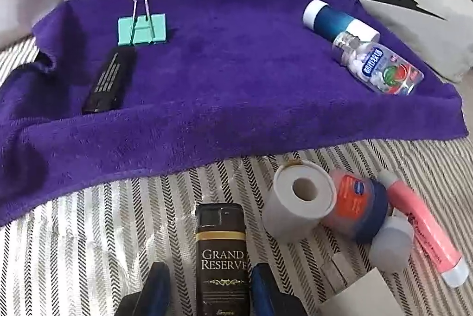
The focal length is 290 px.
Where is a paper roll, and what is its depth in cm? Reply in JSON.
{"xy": [300, 201], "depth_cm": 11.6}
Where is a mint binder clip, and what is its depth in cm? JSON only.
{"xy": [143, 29], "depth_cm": 20.7}
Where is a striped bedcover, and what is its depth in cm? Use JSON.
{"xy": [29, 294], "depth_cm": 11.5}
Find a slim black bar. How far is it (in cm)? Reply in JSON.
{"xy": [110, 80], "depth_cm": 17.0}
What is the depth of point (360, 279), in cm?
10.2
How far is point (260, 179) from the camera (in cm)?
15.5
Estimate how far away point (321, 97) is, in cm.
13.9
